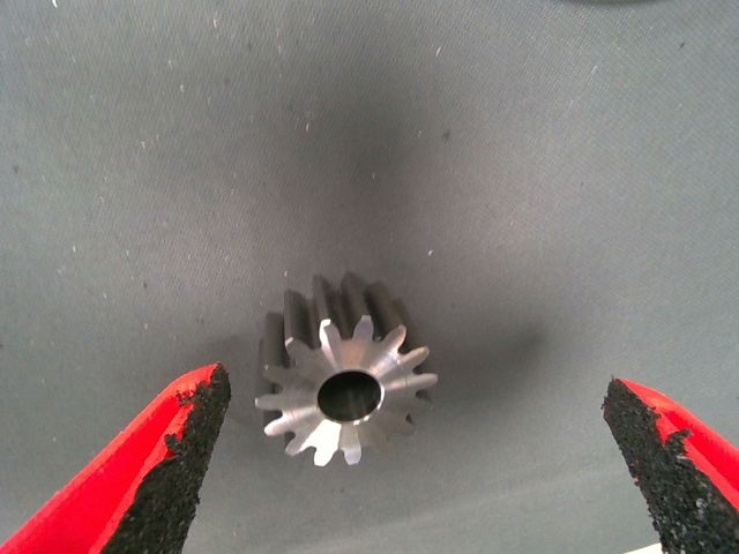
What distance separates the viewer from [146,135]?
0.310 ft

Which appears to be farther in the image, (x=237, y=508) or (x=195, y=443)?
(x=237, y=508)

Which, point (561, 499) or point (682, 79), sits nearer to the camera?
point (682, 79)

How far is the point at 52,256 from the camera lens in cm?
10.0

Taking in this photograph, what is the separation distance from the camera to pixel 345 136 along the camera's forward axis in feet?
0.338

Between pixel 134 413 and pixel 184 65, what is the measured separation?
89mm

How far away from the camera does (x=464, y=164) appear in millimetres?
111

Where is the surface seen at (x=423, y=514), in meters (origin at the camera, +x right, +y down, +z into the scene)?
(0.016, 0.084, 0.161)

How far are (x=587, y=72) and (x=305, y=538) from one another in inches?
6.51

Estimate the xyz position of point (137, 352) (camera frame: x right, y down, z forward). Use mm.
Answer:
(-61, 18, 114)

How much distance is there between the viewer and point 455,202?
0.376 ft

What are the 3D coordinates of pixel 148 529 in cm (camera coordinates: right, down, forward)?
(-3.4, 3.6, 6.5)

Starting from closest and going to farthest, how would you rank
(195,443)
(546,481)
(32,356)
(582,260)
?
(195,443) < (32,356) < (582,260) < (546,481)

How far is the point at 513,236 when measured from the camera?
12.2cm

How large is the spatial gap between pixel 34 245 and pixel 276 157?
57 mm

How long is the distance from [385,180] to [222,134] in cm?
3.8

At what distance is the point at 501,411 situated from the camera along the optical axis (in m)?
0.148

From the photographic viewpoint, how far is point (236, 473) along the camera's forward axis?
5.37 inches

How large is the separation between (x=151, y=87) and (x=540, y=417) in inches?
5.79

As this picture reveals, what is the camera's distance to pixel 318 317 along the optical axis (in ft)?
0.339

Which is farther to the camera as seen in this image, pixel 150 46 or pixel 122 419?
pixel 122 419

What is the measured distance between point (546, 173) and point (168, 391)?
10.2cm

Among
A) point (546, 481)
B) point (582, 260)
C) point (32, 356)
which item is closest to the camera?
point (32, 356)
